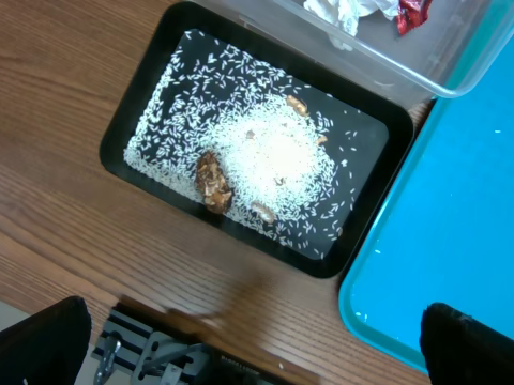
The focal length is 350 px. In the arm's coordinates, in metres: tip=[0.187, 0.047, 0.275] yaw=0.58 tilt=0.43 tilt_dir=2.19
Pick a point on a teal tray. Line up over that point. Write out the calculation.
Teal tray: at (481, 245)
Spot straight below the gripper: (260, 218)
Offset right in the picture ≈ 0.237 m
Offset up in the picture ≈ -0.026 m
Picture right, in the arm's axes = (cos(yaw), sin(yaw)) = (cos(0.58), sin(0.58)) = (0.836, 0.548)
Picture up, in the arm's axes = (-sin(yaw), cos(yaw)) = (-0.548, 0.836)
Move = offset right × picture right + offset up × picture up = 0.237 × (0.836, 0.548) + (-0.026) × (-0.548, 0.836) = (0.212, 0.108) m
Target = tip + move = (0.187, 0.047) + (0.212, 0.108) = (0.399, 0.155) m
Length of the move = √(0.212² + 0.108²) = 0.238 m
Lined up to begin with (within 0.02 m)? 0.238 ≥ 0.02, so no
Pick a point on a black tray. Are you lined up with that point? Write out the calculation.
Black tray: at (187, 16)
Spot straight below the gripper: (260, 218)
Offset right in the picture ≈ -0.076 m
Offset up in the picture ≈ 0.207 m
Picture right, in the arm's axes = (cos(yaw), sin(yaw)) = (cos(0.58), sin(0.58)) = (0.836, 0.548)
Picture up, in the arm's axes = (-sin(yaw), cos(yaw)) = (-0.548, 0.836)
Move = offset right × picture right + offset up × picture up = -0.076 × (0.836, 0.548) + 0.207 × (-0.548, 0.836) = (-0.177, 0.131) m
Target = tip + move = (0.187, 0.047) + (-0.177, 0.131) = (0.010, 0.178) m
Length of the move = √((-0.177)² + 0.131²) = 0.220 m
Lined up (within 0.02 m)? 0.220 ≥ 0.02, so no
